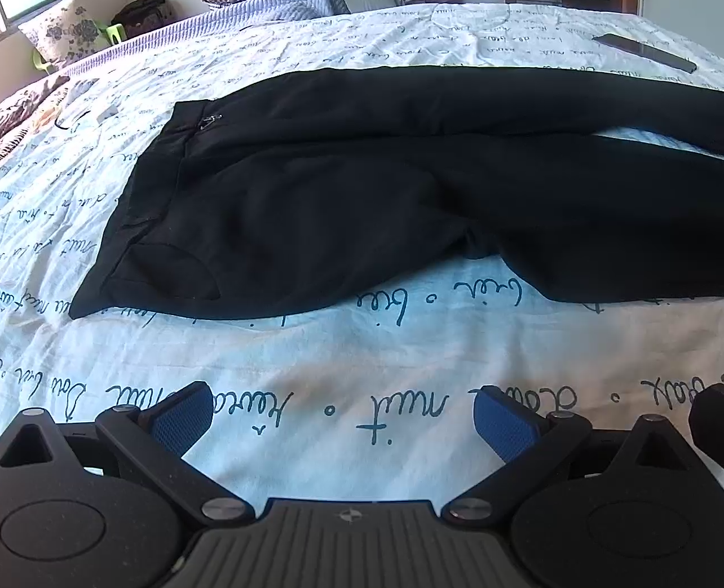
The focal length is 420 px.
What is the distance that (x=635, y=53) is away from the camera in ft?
1.490

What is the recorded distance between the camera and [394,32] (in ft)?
1.906

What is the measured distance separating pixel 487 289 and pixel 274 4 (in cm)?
126.4

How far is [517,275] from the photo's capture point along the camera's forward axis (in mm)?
195

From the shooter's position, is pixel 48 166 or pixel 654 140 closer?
pixel 654 140

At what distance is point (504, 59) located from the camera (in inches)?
17.86

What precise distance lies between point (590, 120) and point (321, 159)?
222 mm

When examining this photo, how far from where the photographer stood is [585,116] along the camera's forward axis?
28.8 cm

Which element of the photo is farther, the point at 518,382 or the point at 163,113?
the point at 163,113

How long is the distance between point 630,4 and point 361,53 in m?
1.446

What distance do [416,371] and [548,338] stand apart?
6.3 centimetres

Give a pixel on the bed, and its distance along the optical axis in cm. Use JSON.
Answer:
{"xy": [298, 361], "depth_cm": 19.7}

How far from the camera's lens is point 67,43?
1.605 meters

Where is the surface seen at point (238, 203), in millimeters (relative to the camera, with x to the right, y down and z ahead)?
(-89, -65, 291)

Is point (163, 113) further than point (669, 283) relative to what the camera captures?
Yes

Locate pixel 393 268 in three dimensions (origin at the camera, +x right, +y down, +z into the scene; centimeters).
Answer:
(1.6, -1.3, 20.8)

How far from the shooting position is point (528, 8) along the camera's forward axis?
653mm

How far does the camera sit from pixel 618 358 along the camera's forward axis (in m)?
0.164
